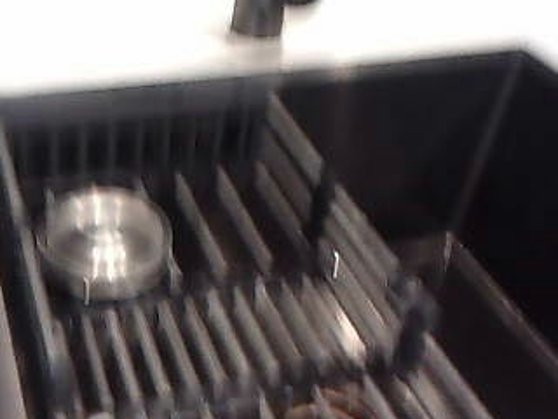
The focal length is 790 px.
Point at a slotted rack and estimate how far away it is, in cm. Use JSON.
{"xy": [276, 302], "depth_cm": 49.3}
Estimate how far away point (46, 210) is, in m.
0.52
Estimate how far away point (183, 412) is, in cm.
41.4
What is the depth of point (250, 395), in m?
0.43
